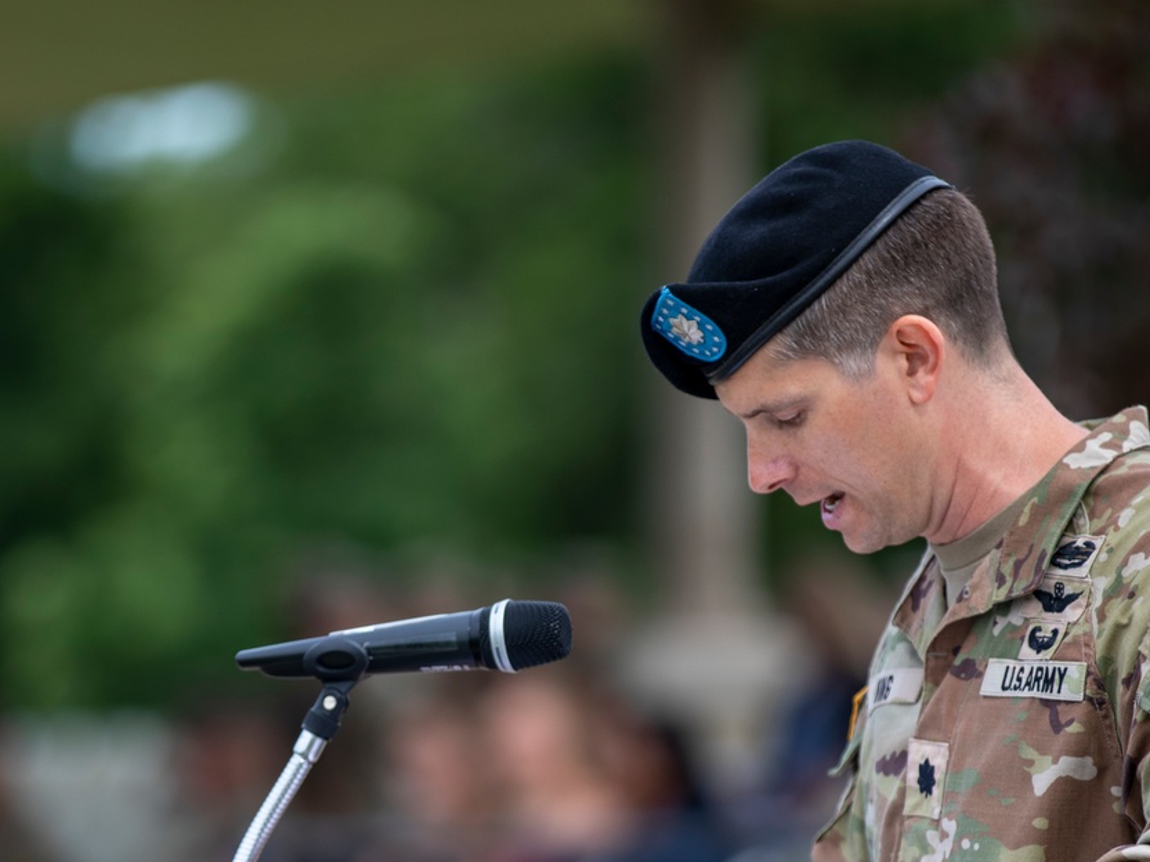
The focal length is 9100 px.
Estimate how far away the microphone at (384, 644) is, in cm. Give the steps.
Edges: (238, 652), (572, 633)
True span across the view ≈ 22.1 cm
Span in pixels = √((572 - 238)² + (652 - 633)²) = 335 px
Depth = focal length · true span / span in pixels = 9100 · 22.1 / 335 = 600.3 cm
